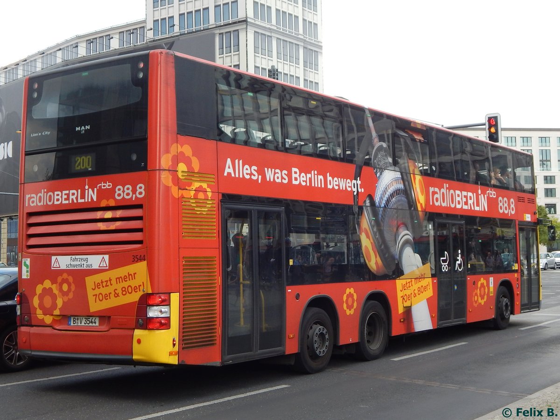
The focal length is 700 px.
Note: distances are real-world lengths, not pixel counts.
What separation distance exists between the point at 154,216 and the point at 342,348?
4.99m

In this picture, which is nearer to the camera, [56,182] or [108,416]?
[108,416]

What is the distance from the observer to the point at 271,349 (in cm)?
991

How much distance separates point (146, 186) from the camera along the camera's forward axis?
8.58 m

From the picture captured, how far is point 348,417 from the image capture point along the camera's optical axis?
8.01 m

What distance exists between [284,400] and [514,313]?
1062 centimetres

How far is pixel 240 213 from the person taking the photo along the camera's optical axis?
377 inches

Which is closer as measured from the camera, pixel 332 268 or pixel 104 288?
pixel 104 288

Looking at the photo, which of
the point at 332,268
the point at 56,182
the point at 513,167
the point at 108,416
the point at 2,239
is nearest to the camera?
the point at 108,416

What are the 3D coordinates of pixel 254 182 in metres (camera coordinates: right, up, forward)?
(-0.36, 0.39, 9.91)

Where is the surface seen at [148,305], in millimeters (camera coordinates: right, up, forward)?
(-1578, -1147, 8391)

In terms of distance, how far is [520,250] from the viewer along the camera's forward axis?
18297 millimetres

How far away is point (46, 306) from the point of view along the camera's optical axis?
30.3ft

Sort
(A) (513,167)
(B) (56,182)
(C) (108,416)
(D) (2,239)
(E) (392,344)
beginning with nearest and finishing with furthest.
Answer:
(C) (108,416)
(B) (56,182)
(E) (392,344)
(A) (513,167)
(D) (2,239)

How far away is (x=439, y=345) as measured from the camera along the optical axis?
48.0ft

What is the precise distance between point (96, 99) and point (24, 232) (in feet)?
7.12

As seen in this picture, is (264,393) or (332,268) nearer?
(264,393)

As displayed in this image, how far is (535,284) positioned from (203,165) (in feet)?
42.7

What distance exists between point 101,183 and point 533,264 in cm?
1361

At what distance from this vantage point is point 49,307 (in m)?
9.20

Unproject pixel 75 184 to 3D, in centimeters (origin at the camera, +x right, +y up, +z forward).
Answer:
(-269, 34, 916)

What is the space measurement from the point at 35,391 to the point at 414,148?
8470 millimetres

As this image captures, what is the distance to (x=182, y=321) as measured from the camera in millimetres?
8531
